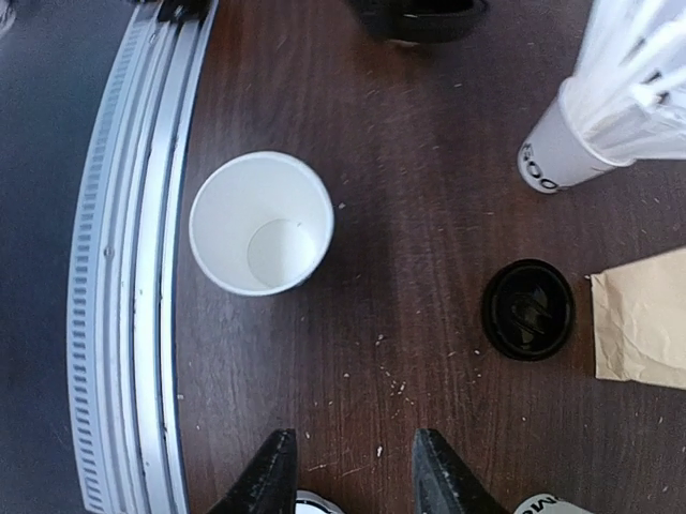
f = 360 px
Prompt: The point at column 198, row 89 is how far from the camera? Write numbers in words.
Response: three hundred forty-seven millimetres

Prompt: depth from camera for the point at column 346, row 404
Write numbers in words.
Response: two hundred ninety-five millimetres

Prompt: Give me the range from the camera to the point at column 456, row 470. Write numbers in words.
Response: sixty-eight millimetres

Prompt: Give me the depth of the point at column 411, row 328. Write numbers in words.
Response: three hundred ten millimetres

Prompt: Work out how far the point at column 316, row 290 is from the camera's viewpoint. Write numbers in words.
Response: three hundred thirteen millimetres

Prompt: Determine the distance from the point at column 198, row 89 to the point at column 346, row 404. Write numbers in words.
Response: three hundred fifty-three millimetres

